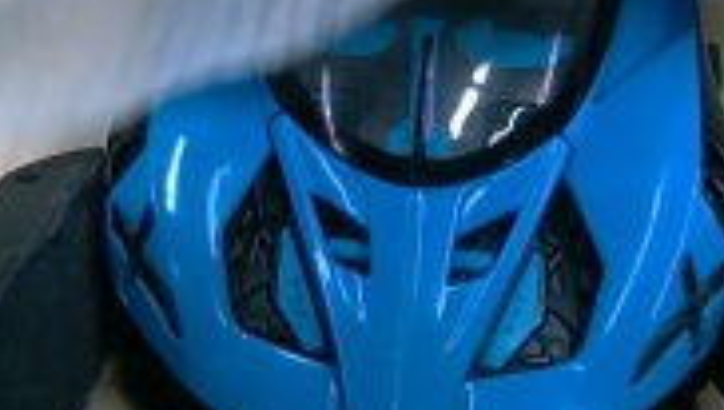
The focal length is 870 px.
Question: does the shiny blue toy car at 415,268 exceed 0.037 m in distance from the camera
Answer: yes

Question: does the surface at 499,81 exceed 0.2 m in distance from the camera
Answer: no

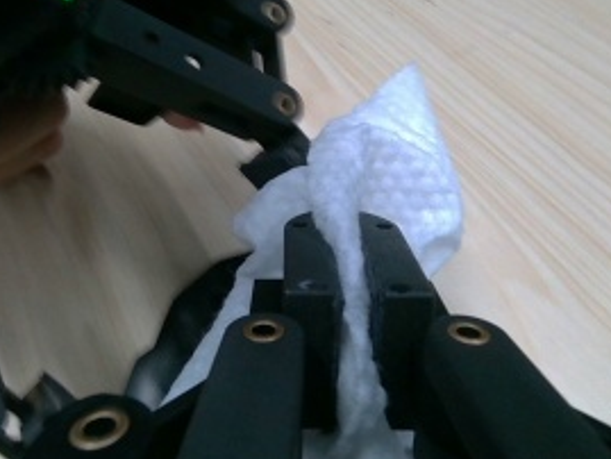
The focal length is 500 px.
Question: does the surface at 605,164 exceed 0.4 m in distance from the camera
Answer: no

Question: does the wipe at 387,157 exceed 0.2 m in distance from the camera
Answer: no

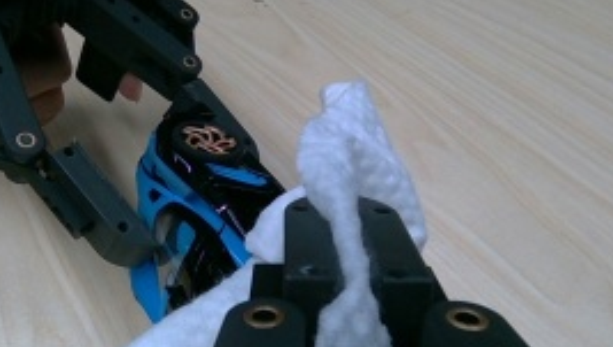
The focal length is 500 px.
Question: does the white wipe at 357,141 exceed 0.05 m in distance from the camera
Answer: yes

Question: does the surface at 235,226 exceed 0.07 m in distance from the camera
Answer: yes

